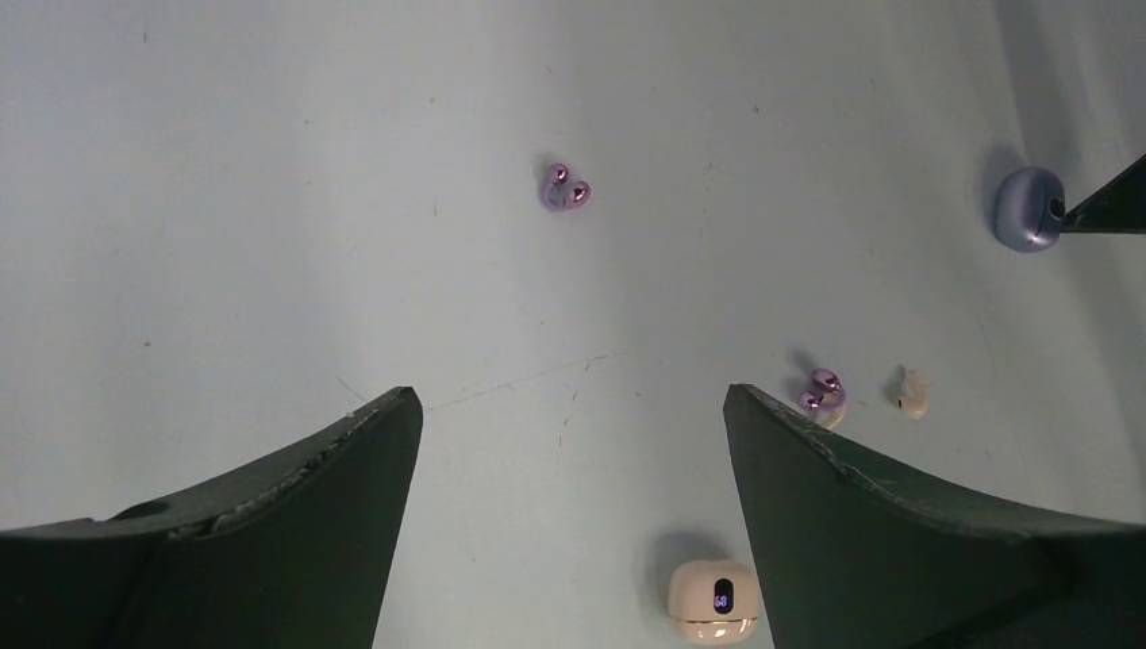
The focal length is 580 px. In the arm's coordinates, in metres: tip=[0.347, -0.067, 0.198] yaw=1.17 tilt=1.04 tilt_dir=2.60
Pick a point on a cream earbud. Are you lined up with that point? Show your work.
Cream earbud: at (912, 398)
Spot straight below the gripper: (498, 409)
Gap right in the picture ~ 0.281 m
Gap up in the picture ~ 0.007 m
Picture right, in the arm's axes = (cos(yaw), sin(yaw)) = (cos(1.17), sin(1.17)) = (0.390, 0.921)
Picture up, in the arm's axes = (-sin(yaw), cos(yaw)) = (-0.921, 0.390)
Move = gap right * picture right + gap up * picture up = 0.281 * (0.390, 0.921) + 0.007 * (-0.921, 0.390) = (0.103, 0.262) m
Goal = tip + move = (0.347, -0.067) + (0.103, 0.262) = (0.450, 0.195) m
Length of the move = sqrt(0.103**2 + 0.262**2) = 0.282 m
Lined up (within 0.02 m)? 0.282 >= 0.02, so no
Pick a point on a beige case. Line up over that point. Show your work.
Beige case: at (693, 594)
Spot straight below the gripper: (498, 409)
Gap right in the picture ~ 0.109 m
Gap up in the picture ~ -0.103 m
Picture right, in the arm's axes = (cos(yaw), sin(yaw)) = (cos(1.17), sin(1.17)) = (0.390, 0.921)
Picture up, in the arm's axes = (-sin(yaw), cos(yaw)) = (-0.921, 0.390)
Move = gap right * picture right + gap up * picture up = 0.109 * (0.390, 0.921) + (-0.103) * (-0.921, 0.390) = (0.137, 0.060) m
Goal = tip + move = (0.347, -0.067) + (0.137, 0.060) = (0.484, -0.007) m
Length of the move = sqrt(0.137**2 + 0.060**2) = 0.150 m
Lined up already (within 0.02 m)? 0.150 >= 0.02, so no
